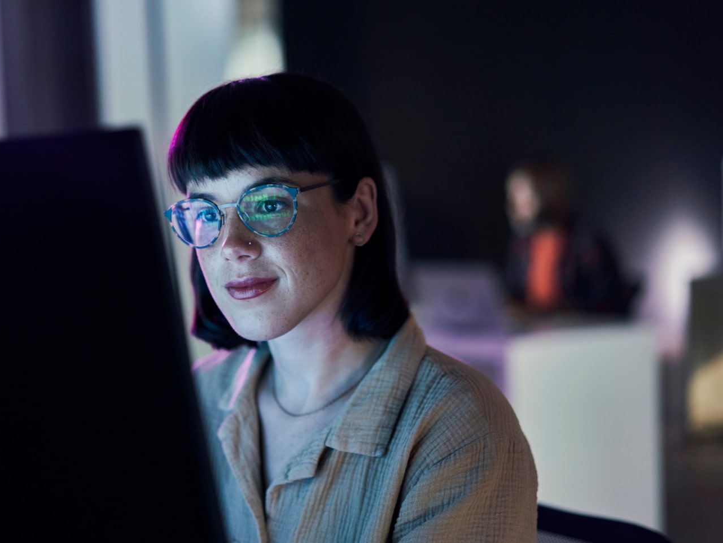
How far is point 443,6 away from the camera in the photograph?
18.3 feet

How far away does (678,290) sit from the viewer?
603cm

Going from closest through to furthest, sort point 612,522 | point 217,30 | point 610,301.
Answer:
1. point 612,522
2. point 217,30
3. point 610,301

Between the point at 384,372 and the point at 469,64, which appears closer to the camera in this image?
the point at 384,372

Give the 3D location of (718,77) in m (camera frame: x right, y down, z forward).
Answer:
(2.63, -1.42, 5.42)

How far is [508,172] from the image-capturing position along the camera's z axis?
18.9 ft

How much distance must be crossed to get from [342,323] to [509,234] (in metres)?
4.91

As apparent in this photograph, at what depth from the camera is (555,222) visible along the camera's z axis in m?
4.44

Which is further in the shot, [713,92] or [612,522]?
[713,92]

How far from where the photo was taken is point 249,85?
97 centimetres

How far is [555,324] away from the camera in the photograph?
320cm

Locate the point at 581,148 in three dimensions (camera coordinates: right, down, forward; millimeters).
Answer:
(1707, -954, 5708)

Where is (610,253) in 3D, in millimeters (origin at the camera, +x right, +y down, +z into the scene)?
(1397, -98, 4134)

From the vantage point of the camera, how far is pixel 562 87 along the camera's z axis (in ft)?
18.6

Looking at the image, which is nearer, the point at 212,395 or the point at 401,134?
the point at 212,395

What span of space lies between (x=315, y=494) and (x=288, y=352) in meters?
0.24

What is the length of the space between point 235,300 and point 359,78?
494cm

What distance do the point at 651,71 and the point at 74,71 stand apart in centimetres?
434

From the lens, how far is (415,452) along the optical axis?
963mm

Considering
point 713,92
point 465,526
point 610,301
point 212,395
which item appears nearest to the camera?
point 465,526

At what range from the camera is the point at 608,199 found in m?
5.77

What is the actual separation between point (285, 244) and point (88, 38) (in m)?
2.16

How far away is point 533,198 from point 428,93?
5.33ft
